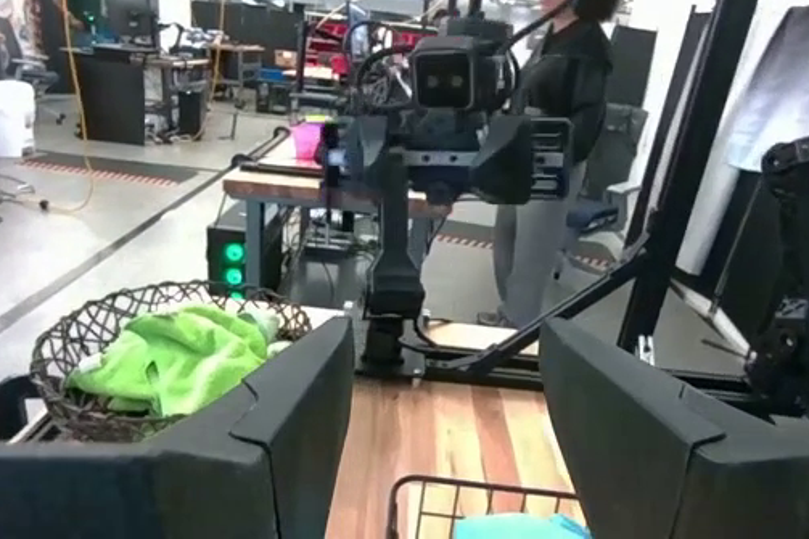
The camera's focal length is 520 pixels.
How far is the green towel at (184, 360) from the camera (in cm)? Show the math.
True span: about 22.2 cm
Opposite edges: (68, 382), (267, 345)
Apparent span = sqrt((267 - 68)^2 + (382 - 345)^2) = 202 px
Distance from the camera = focal length * true span / apparent span = 520 * 22.2 / 202 = 57.1 cm
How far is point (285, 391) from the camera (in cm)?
7.1
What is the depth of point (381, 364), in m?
0.781
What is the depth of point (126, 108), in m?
5.121
